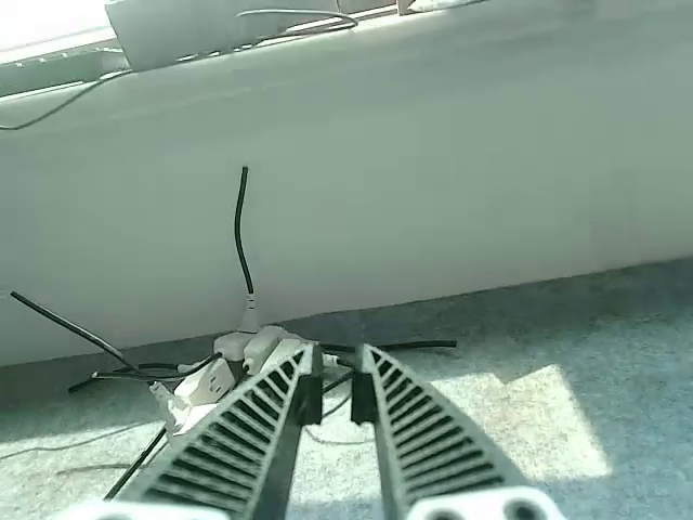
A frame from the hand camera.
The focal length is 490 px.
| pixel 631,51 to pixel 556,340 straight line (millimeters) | 278 |
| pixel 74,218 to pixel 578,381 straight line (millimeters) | 529 |
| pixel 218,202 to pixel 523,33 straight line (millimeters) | 339 |
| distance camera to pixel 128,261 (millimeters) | 556 |
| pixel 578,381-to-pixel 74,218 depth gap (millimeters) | 111 |
